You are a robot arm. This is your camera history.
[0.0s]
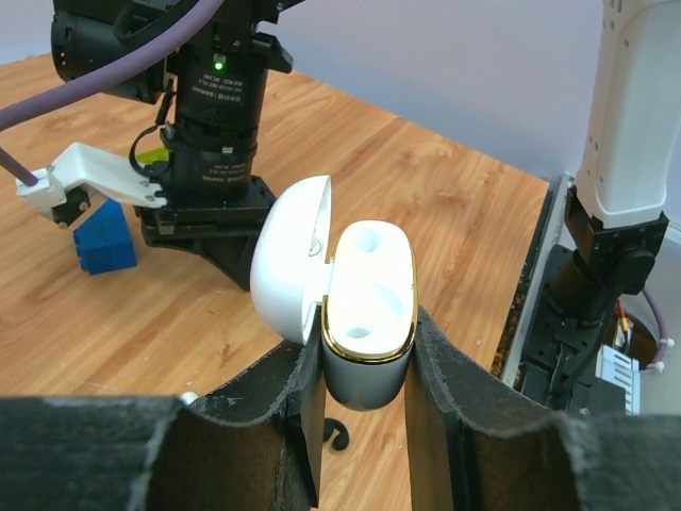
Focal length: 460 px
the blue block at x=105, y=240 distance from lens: 40.3cm
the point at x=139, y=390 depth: 34.7cm
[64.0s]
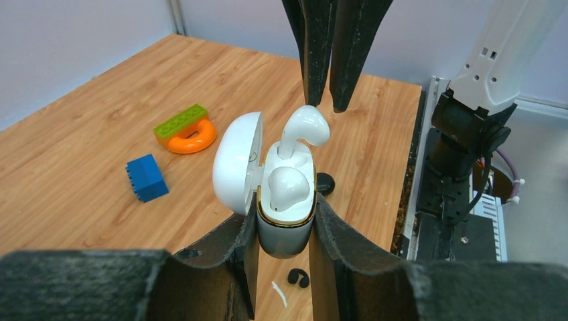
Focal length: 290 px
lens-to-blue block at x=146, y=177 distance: 41.8cm
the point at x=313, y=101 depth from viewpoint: 12.4cm
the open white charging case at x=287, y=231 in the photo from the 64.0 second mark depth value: 9.5cm
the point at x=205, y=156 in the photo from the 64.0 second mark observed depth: 49.3cm
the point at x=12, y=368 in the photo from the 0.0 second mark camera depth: 34.3cm
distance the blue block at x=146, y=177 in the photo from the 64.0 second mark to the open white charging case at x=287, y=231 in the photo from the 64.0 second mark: 38.3cm
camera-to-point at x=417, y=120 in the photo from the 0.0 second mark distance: 78.3cm
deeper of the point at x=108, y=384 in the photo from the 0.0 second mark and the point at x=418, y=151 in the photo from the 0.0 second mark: the point at x=418, y=151 in the photo from the 0.0 second mark
